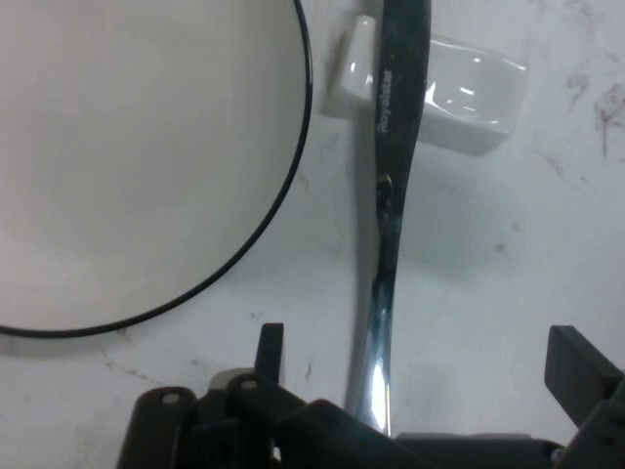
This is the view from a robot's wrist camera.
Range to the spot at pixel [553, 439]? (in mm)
243 millimetres.

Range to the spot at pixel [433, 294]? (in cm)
23.9 centimetres.

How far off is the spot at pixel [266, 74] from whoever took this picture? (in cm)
22.6 centimetres.

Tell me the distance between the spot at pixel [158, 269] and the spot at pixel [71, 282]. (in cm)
3.2 centimetres.

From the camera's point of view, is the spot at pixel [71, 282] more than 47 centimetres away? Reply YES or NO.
NO.

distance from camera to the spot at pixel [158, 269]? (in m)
0.224 metres.

